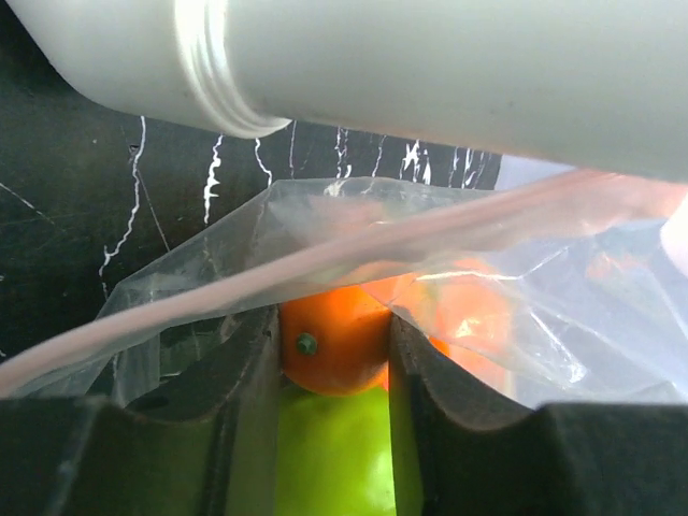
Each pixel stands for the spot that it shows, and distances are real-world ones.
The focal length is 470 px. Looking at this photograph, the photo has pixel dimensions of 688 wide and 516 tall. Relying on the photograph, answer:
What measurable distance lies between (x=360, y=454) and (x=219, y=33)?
0.339 feet

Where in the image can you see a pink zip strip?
[249,278]

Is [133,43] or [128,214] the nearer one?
[133,43]

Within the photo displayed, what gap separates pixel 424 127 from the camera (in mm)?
61

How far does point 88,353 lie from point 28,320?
0.02 metres

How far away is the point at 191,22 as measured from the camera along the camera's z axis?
0.06 meters

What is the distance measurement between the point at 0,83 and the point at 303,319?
8.3 cm

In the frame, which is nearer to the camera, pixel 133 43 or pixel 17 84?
pixel 133 43

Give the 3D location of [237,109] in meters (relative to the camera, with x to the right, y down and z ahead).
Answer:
(-0.016, -0.023, 0.071)

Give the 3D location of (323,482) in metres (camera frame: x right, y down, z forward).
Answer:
(-0.005, 0.057, 0.117)

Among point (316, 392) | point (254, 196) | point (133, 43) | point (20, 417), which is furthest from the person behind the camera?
point (254, 196)

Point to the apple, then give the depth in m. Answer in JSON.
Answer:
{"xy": [337, 450], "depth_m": 0.121}

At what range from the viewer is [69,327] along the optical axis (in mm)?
111

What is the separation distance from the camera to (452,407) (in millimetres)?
72

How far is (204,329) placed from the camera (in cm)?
13.9

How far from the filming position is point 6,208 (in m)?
0.09

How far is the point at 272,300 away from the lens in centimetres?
12.7

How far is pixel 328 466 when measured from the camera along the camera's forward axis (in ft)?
0.39

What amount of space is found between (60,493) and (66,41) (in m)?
0.07
